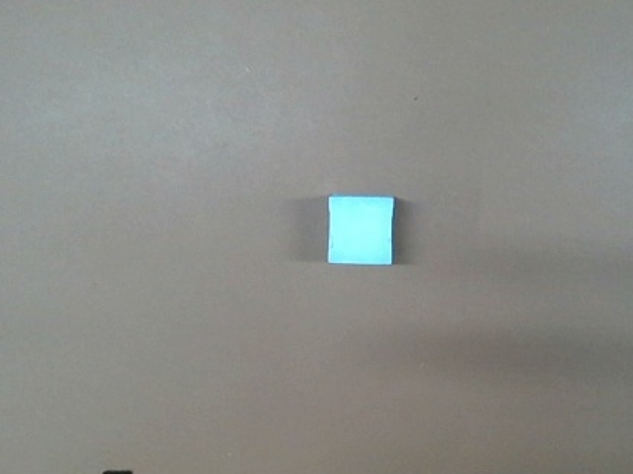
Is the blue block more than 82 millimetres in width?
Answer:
Nope
